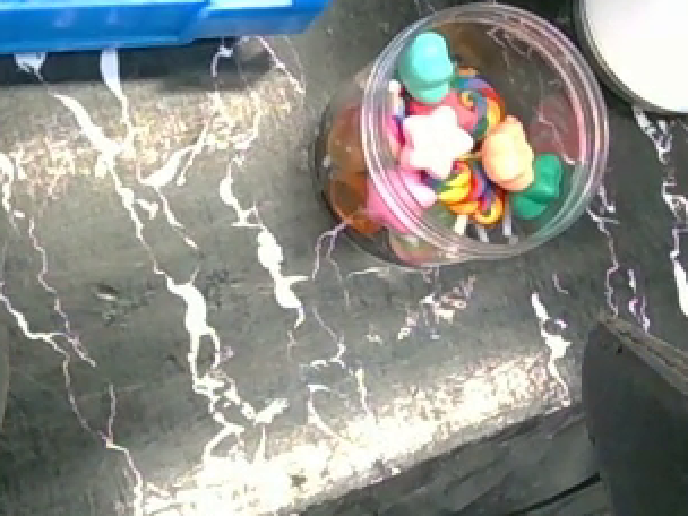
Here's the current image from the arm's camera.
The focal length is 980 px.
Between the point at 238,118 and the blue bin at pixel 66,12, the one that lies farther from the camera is the point at 238,118.
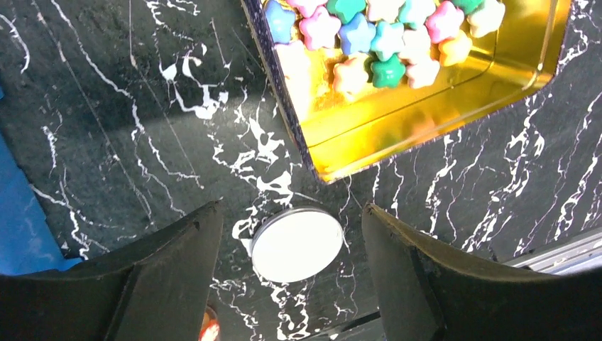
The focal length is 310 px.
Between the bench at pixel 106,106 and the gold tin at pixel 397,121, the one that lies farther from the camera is the gold tin.
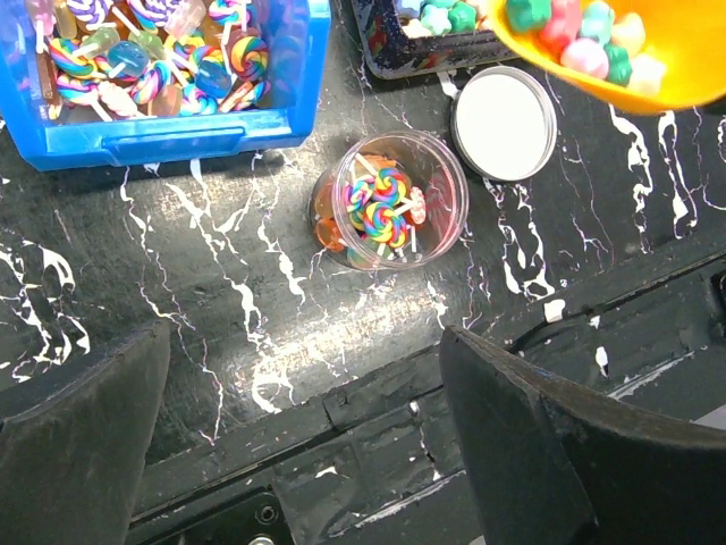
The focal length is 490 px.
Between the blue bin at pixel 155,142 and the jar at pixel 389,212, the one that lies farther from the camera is the jar.
